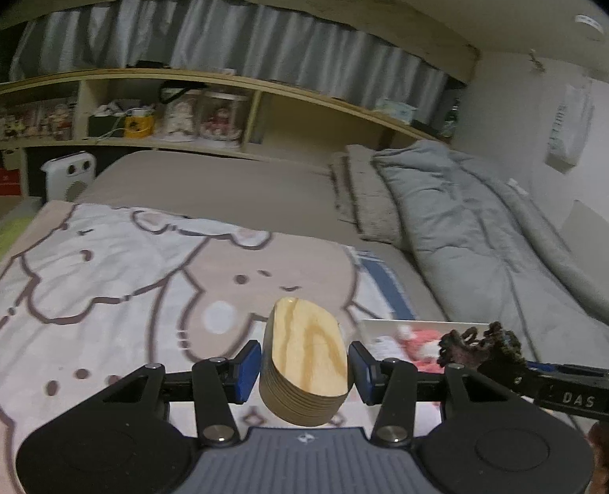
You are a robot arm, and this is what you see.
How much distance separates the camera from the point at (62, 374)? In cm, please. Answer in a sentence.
The estimated depth of the point at (62, 374) from the camera is 22.5 centimeters.
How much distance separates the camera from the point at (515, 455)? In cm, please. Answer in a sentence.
The estimated depth of the point at (515, 455) from the camera is 3.8 centimeters.
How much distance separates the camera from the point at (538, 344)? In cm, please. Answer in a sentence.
The estimated depth of the point at (538, 344) from the camera is 39.9 centimeters.
